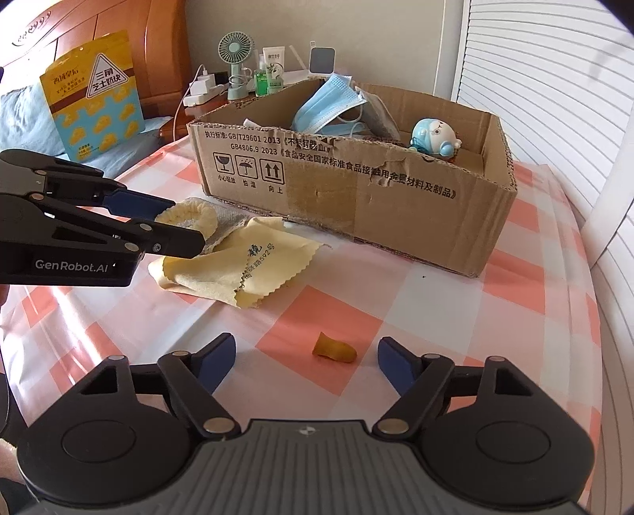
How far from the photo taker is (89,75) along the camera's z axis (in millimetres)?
450

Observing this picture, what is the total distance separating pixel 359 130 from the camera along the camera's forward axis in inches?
11.92

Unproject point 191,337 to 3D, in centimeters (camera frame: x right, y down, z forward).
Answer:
(-6.9, 3.9, 16.7)

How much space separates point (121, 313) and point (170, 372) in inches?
5.34

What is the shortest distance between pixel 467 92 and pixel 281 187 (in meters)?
0.811

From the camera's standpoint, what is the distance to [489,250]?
16.4 cm

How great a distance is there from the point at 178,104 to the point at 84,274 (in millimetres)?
855

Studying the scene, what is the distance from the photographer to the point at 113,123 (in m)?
0.572

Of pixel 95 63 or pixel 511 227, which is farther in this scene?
pixel 95 63

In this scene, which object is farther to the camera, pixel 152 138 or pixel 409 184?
pixel 152 138

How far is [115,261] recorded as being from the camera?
10.2 centimetres

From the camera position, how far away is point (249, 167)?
0.216 meters

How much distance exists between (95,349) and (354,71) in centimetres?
101.1

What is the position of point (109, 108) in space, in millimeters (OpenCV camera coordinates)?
(-500, -419, 542)

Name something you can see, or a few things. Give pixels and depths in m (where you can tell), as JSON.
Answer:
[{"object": "ring", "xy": [190, 217]}, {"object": "small orange earplug", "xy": [335, 348], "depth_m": 0.158}, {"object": "yellow snack bag", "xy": [92, 99], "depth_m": 0.493}]

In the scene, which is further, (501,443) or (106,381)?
(106,381)

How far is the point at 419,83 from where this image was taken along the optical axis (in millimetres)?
789

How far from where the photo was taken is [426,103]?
317 mm
